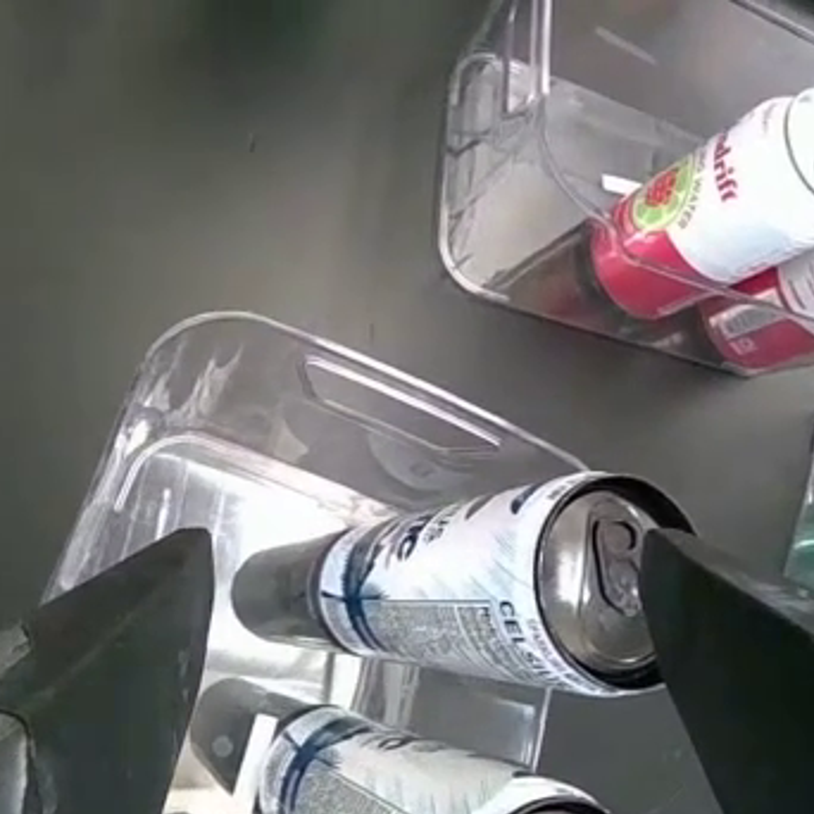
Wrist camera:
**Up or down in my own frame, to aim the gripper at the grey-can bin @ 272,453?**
down

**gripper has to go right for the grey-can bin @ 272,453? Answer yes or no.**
no

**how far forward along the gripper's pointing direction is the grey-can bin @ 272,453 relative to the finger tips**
around 20.9 cm

